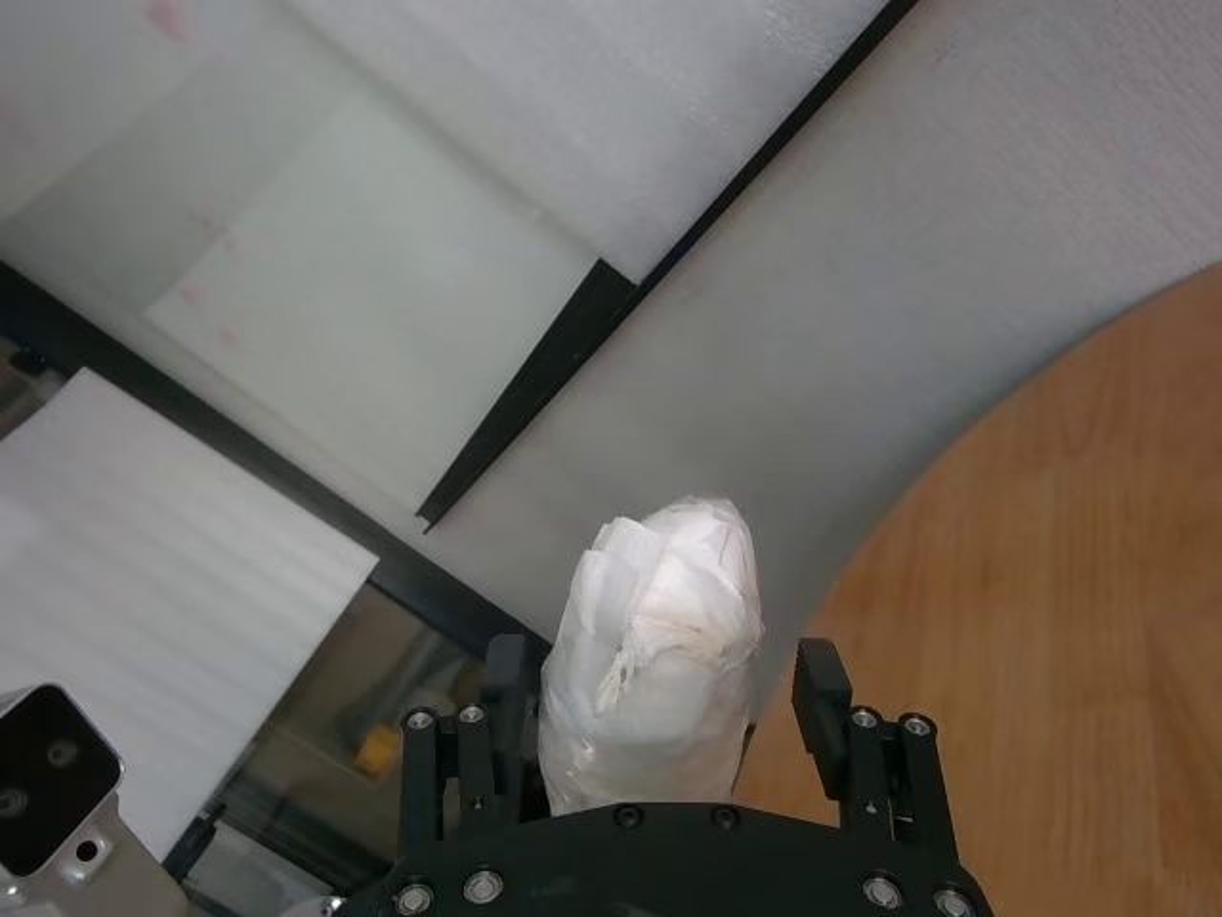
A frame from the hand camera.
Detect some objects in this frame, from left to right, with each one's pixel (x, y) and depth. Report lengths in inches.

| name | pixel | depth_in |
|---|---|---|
| white foam sheet | [176, 597] | 78.4 |
| white foam sheet | [623, 119] | 21.8 |

